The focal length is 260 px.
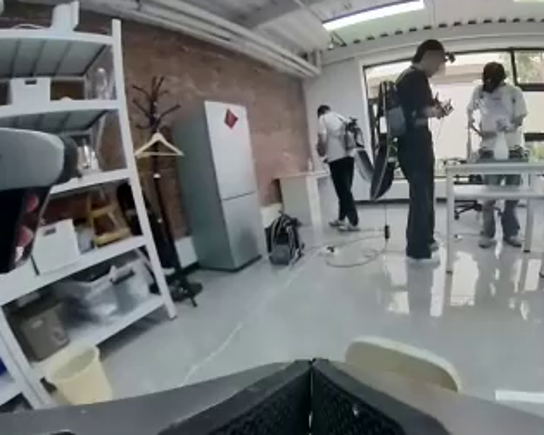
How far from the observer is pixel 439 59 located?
1.45m

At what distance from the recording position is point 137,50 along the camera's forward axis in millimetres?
2145

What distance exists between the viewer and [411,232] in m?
1.82

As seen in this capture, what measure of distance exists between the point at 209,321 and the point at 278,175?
2.80 m

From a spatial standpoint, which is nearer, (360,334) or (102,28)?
(360,334)

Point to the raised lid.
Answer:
[403,361]

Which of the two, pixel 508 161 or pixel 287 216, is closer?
pixel 508 161

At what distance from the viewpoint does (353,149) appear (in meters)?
2.91

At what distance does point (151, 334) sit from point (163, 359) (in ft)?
1.12

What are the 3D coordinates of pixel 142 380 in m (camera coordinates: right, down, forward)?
(-0.681, 0.808, 1.134)

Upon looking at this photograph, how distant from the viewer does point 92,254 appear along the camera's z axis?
1.37m

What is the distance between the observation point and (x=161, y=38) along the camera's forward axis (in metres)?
2.33

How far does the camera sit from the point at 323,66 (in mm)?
4337

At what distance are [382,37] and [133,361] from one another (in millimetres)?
5089

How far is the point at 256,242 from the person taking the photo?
262.7 cm

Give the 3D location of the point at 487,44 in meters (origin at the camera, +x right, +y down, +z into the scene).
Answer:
(3.189, -2.785, 2.818)

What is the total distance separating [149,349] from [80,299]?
1.735 feet
